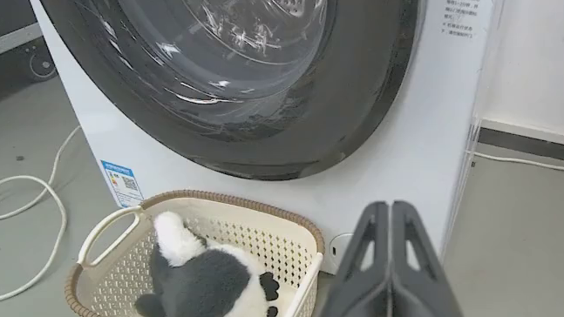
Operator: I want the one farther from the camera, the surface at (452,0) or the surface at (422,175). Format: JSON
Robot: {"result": "surface at (422,175)"}
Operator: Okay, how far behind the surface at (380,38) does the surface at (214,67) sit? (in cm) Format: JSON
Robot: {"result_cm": 21.7}
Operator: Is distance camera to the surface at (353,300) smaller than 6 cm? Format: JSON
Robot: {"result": false}
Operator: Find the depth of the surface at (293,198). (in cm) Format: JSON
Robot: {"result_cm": 62.2}
